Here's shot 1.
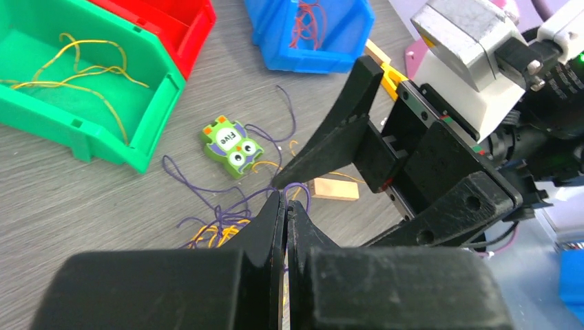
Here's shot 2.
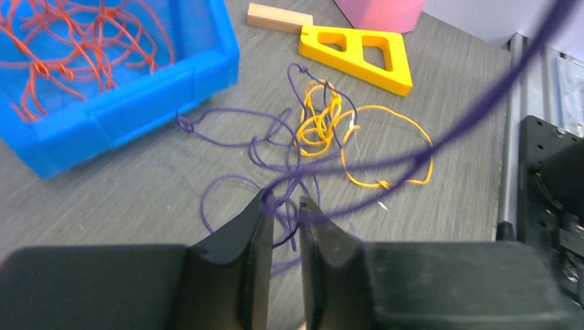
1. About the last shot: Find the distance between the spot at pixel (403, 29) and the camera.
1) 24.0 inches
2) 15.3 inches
2
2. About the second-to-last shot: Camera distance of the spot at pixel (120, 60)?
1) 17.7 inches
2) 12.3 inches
2
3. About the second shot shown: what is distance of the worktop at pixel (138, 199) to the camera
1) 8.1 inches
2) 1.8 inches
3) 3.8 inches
1
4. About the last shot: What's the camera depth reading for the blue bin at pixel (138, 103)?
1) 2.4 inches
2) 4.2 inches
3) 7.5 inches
3
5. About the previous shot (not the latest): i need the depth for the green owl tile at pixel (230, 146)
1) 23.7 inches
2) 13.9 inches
2
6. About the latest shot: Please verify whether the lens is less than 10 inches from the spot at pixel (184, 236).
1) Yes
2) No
1
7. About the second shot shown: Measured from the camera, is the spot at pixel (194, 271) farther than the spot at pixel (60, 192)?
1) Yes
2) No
2
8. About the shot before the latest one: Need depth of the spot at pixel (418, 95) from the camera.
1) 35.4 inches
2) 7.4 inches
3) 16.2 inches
2
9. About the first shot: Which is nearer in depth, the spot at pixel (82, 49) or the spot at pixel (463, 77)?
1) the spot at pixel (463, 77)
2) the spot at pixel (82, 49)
1
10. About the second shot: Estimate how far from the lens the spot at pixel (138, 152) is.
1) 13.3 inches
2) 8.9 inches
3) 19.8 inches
2
